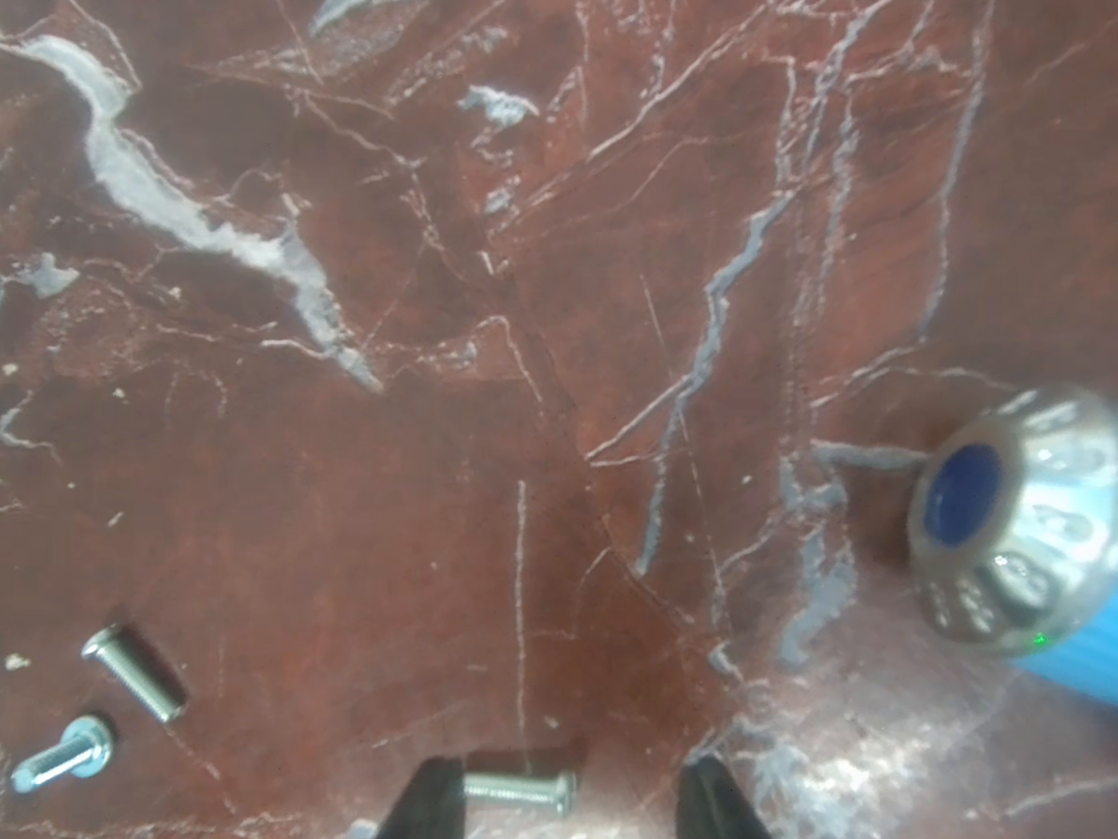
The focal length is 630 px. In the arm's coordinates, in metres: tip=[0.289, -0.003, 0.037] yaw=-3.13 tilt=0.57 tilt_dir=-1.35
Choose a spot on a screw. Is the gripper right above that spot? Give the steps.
Screw: pixel (80, 755)
Spot straight below the gripper: (590, 724)
Offset right in the image ~ -0.105 m
Offset up in the image ~ -0.010 m
Image right, in the arm's axes = (cos(yaw), sin(yaw)) = (cos(-3.13), sin(-3.13)) = (-1.000, -0.012)
Image up, in the arm's axes = (-sin(yaw), cos(yaw)) = (0.012, -1.000)
Move = offset right * image right + offset up * image up = -0.105 * (-1.000, -0.012) + (-0.010) * (0.012, -1.000) = (0.105, 0.011) m
Goal = tip + move = (0.289, -0.003) + (0.105, 0.011) = (0.394, 0.008) m
Length of the move = sqrt(0.105**2 + 0.011**2) = 0.106 m
Lined up (within 0.02 m)? 0.106 >= 0.02, so no
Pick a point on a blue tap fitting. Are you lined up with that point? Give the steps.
Blue tap fitting: pixel (1108, 557)
Spot straight below the gripper: (590, 724)
Offset right in the image ~ 0.067 m
Offset up in the image ~ 0.034 m
Image right, in the arm's axes = (cos(yaw), sin(yaw)) = (cos(-3.13), sin(-3.13)) = (-1.000, -0.012)
Image up, in the arm's axes = (-sin(yaw), cos(yaw)) = (0.012, -1.000)
Move = offset right * image right + offset up * image up = 0.067 * (-1.000, -0.012) + 0.034 * (0.012, -1.000) = (-0.067, -0.035) m
Goal = tip + move = (0.289, -0.003) + (-0.067, -0.035) = (0.222, -0.038) m
Length of the move = sqrt((-0.067)**2 + (-0.035)**2) = 0.076 m
Lined up (within 0.02 m)? 0.076 >= 0.02, so no
